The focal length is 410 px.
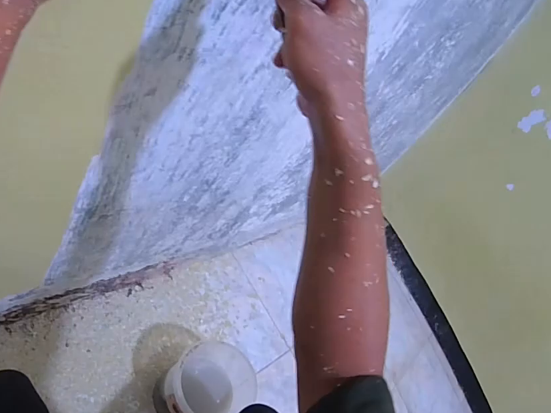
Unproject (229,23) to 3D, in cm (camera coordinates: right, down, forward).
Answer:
(-4.1, -21.1, 44.1)

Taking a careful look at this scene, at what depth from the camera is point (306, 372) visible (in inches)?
13.73

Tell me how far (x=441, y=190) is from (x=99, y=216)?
1.507 m

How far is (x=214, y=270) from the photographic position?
1239 mm

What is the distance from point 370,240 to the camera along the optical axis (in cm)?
30.9

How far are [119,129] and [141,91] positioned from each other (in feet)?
0.220

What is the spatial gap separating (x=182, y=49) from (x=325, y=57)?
0.227 meters

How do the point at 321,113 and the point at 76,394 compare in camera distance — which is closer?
the point at 321,113

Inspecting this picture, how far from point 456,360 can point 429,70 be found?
4.371 feet

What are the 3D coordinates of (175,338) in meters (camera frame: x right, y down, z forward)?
(-0.254, 0.355, 1.037)

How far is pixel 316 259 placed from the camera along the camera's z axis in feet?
1.065

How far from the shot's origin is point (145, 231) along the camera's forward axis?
79.5cm

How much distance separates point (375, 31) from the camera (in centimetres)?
67.2

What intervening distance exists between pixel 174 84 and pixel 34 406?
56.9 cm

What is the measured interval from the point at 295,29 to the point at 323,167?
0.100 m

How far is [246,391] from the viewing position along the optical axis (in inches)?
36.69

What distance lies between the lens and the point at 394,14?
66.3 centimetres

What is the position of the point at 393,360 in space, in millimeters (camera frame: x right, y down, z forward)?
(500, 577, 1492)

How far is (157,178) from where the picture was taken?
0.641 meters
